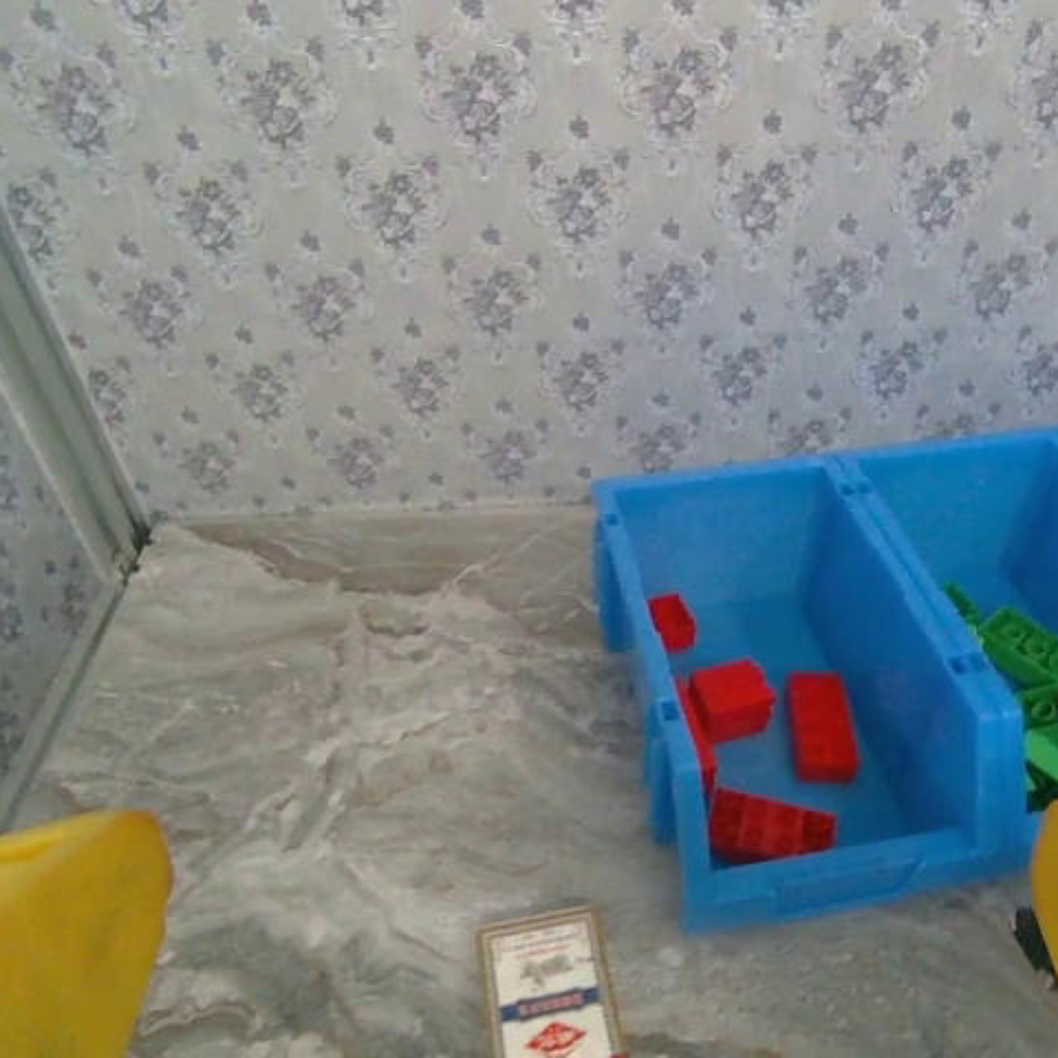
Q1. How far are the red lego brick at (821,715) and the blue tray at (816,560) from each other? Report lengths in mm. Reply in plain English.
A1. Somewhere around 102 mm.

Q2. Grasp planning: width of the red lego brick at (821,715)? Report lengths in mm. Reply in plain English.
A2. The red lego brick at (821,715): about 35 mm.

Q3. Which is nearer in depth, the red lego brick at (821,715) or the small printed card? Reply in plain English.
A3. Closer: the small printed card

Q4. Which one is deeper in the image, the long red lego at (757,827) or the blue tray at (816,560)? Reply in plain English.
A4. The blue tray, by depth.

